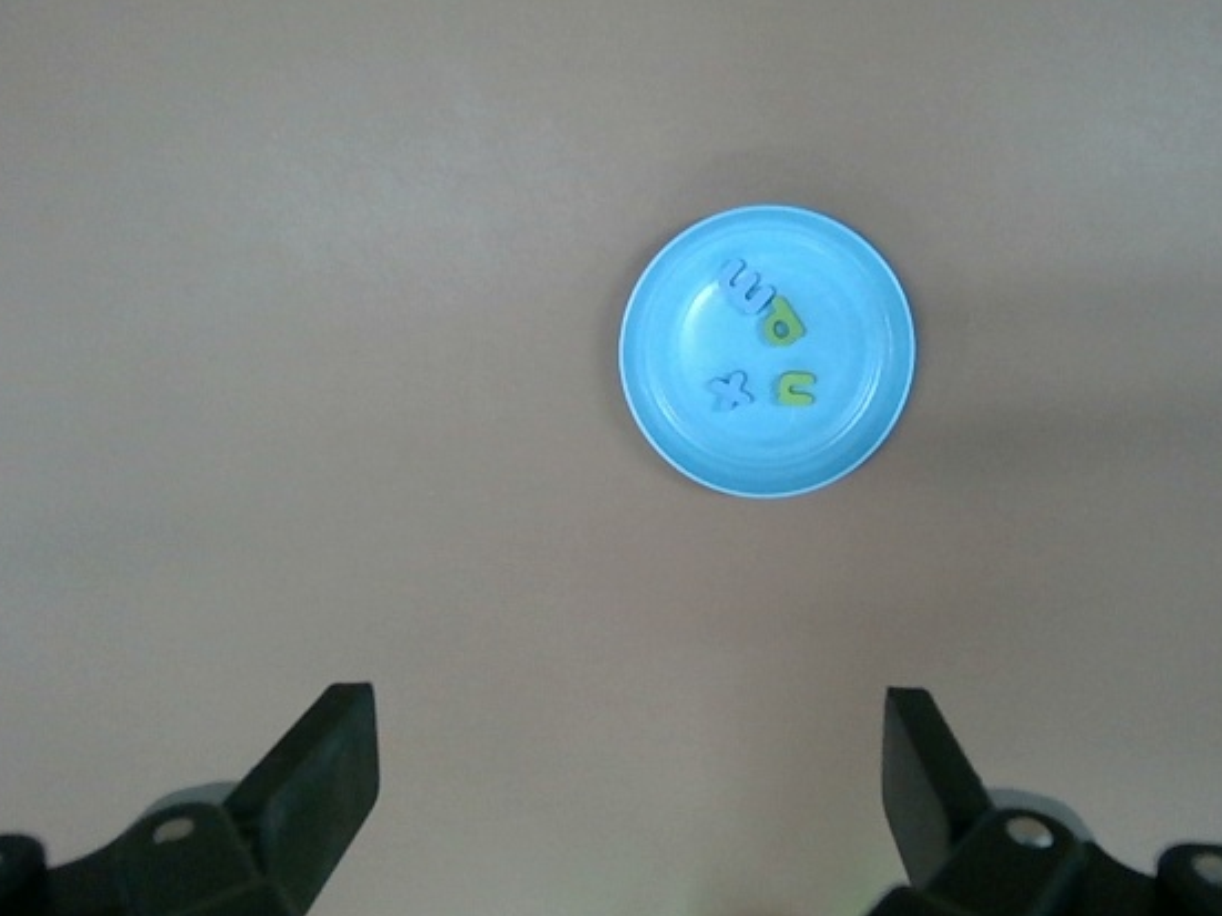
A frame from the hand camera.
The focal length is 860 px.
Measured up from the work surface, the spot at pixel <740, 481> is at 1.8 cm.
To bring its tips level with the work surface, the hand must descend 45.7 cm.
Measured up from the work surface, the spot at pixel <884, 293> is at 1.8 cm.
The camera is 60.6 cm above the work surface.
